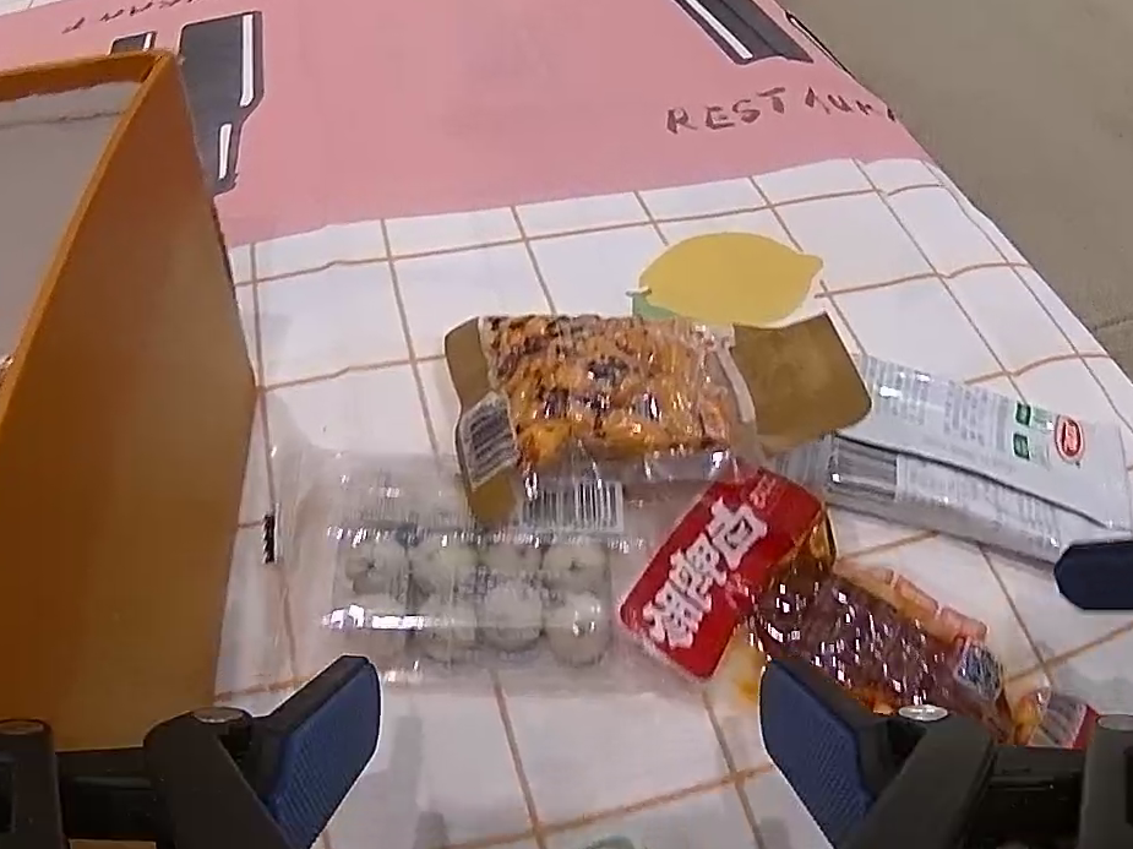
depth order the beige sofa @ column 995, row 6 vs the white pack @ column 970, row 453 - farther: The beige sofa
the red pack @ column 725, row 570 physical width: 3 centimetres
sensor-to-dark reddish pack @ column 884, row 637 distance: 21 centimetres
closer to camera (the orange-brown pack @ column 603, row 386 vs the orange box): The orange box
